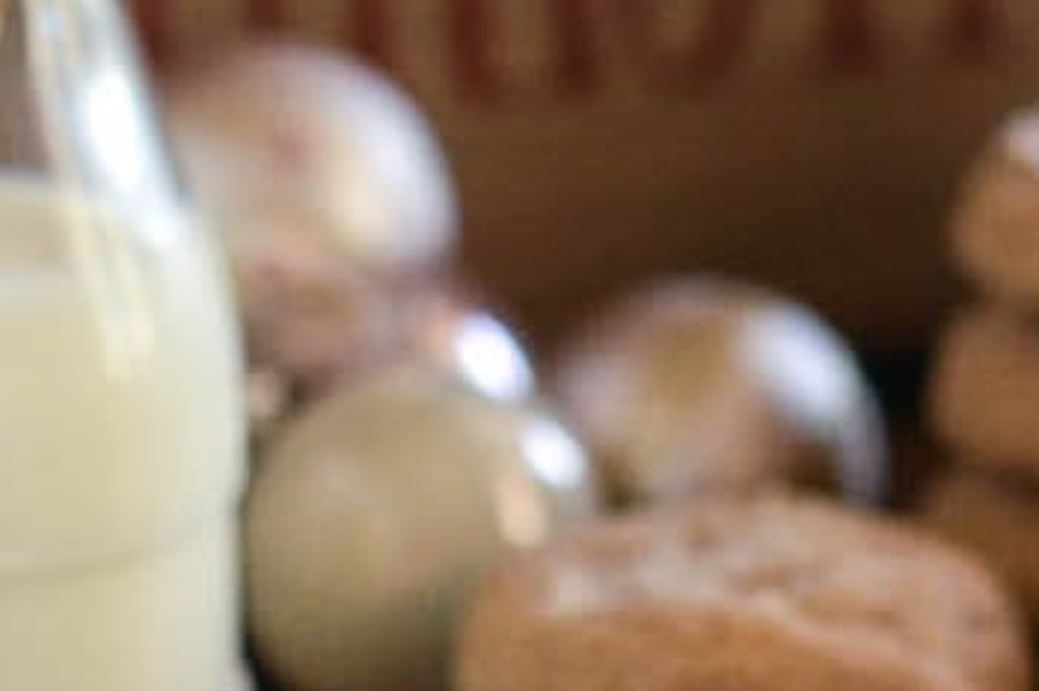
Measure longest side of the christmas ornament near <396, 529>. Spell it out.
Five centimetres.
